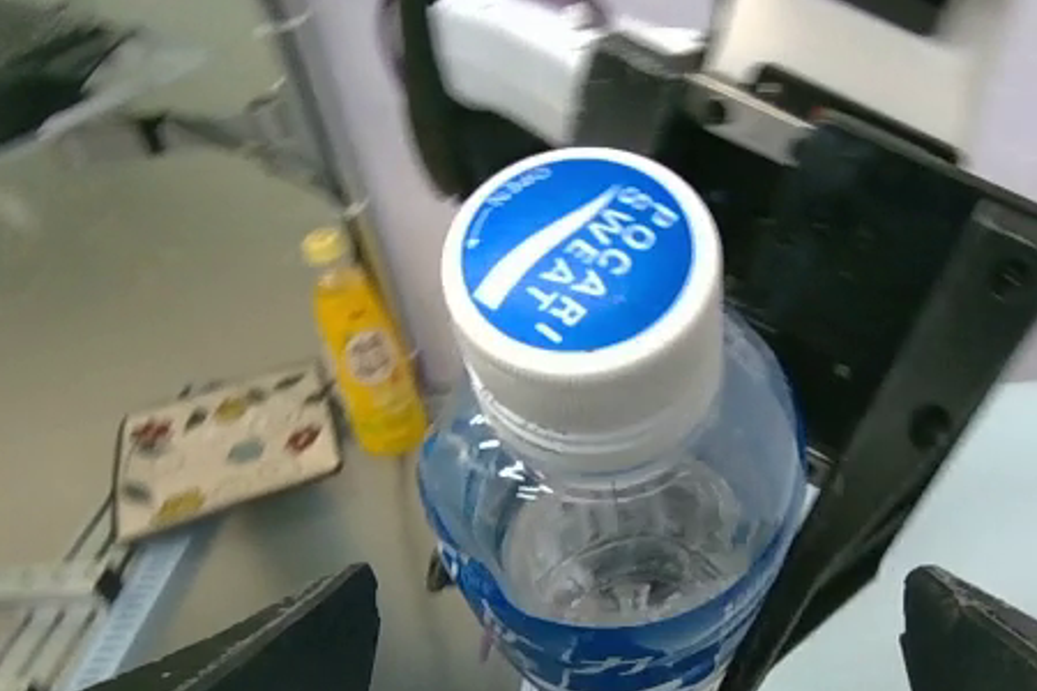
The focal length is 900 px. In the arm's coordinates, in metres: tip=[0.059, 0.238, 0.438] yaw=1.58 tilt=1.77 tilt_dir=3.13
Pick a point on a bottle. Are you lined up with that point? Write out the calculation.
Bottle: pixel (614, 475)
Going straight down, the gripper lands: below the image
Offset right in the image: about 0.001 m
Offset up in the image: about -0.021 m (as if seen from straight overhead; perspective puts the point's pixel above the landing spot)
Image right, in the arm's axes = (cos(yaw), sin(yaw)) = (cos(1.58), sin(1.58)) = (-0.009, 1.000)
Image up, in the arm's axes = (-sin(yaw), cos(yaw)) = (-1.000, -0.009)
Move = offset right * image right + offset up * image up = 0.001 * (-0.009, 1.000) + (-0.021) * (-1.000, -0.009) = (0.021, 0.001) m
Target = tip + move = (0.059, 0.238) + (0.021, 0.001) = (0.080, 0.239) m
Distance to move = sqrt(0.021^2 + 0.001^2) = 0.021 m
Lined up (within 0.02 m)? 0.021 >= 0.02, so no
